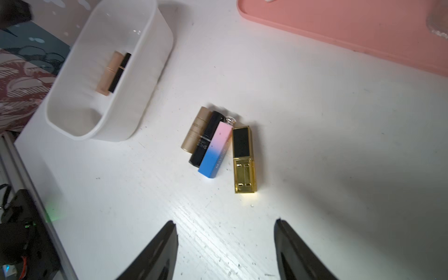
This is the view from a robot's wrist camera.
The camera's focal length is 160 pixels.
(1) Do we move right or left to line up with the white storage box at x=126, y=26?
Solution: Left.
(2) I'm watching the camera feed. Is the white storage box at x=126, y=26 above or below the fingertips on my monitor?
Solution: In the image, the white storage box at x=126, y=26 is above the fingertips.
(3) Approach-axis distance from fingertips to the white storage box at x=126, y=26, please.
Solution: I'd say 32.6 cm.
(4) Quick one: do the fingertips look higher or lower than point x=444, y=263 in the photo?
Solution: The fingertips are higher in the photo.
